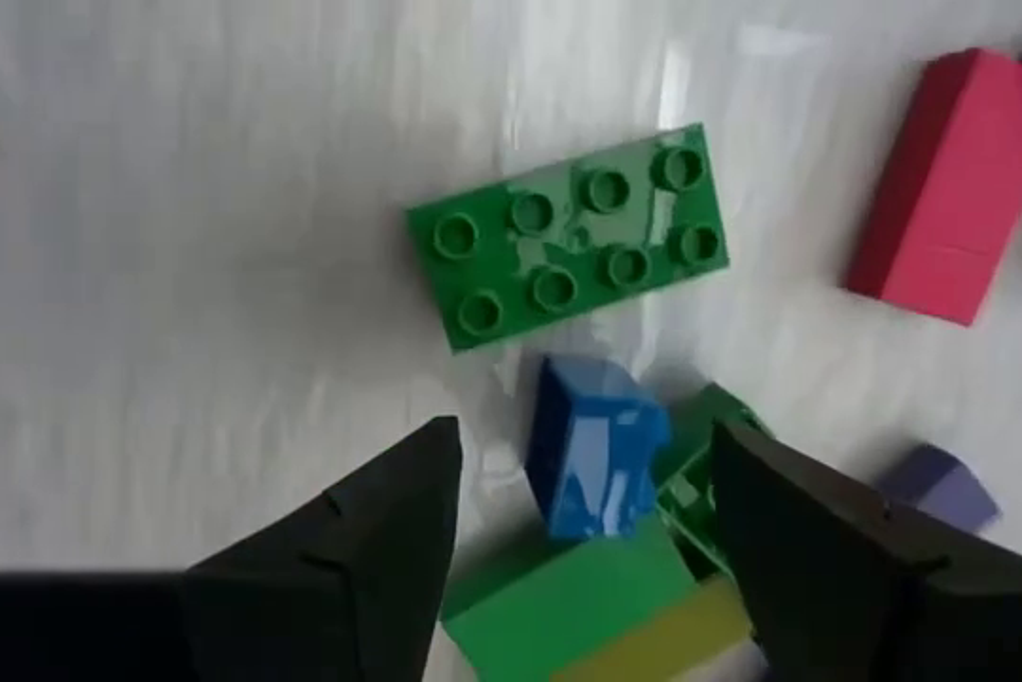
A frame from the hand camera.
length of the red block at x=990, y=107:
6.0 centimetres
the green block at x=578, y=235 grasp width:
3.1 centimetres
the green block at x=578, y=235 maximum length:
6.3 centimetres
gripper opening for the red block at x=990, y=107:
3.3 centimetres
